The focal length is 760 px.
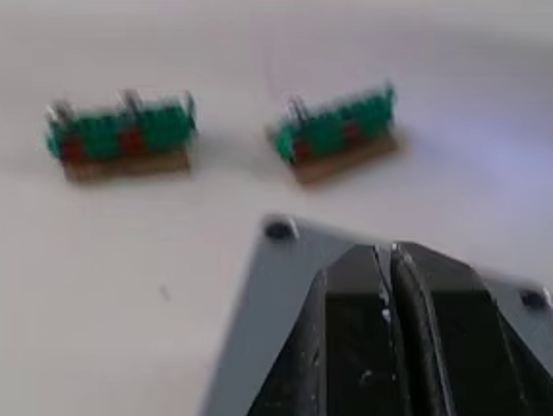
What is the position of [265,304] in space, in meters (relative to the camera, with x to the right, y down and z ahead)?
(-0.002, 0.021, 0.169)

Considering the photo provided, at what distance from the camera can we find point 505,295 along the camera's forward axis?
0.180 meters

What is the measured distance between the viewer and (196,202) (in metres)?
0.256

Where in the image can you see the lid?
(254, 370)

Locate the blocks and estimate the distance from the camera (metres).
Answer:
[122, 130], 0.254 metres

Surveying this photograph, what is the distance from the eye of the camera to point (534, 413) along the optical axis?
63 millimetres

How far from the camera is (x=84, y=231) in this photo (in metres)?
0.243

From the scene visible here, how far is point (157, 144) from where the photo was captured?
261mm

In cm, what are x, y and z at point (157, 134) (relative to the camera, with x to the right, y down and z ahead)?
(-4.0, -2.5, 25.9)

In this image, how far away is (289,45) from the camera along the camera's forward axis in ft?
1.022

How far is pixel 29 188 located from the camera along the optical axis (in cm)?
25.2

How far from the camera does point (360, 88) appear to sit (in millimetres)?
300
